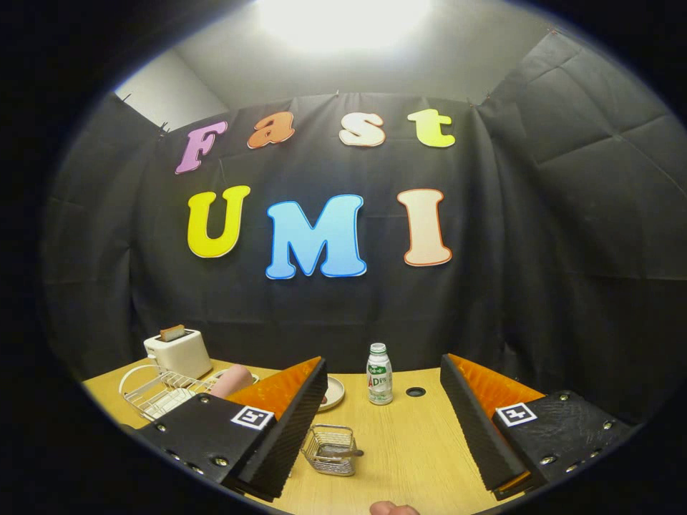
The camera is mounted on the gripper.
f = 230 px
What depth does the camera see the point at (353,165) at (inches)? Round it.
Close to 31 inches.
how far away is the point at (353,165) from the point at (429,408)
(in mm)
Approximately 897 millimeters.
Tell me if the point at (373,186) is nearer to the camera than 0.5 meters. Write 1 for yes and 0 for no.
0
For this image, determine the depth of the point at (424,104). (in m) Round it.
The point at (424,104) sits about 0.81 meters away.
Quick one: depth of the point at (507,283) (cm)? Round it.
69 centimeters.
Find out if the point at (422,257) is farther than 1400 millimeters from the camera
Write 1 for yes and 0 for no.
0
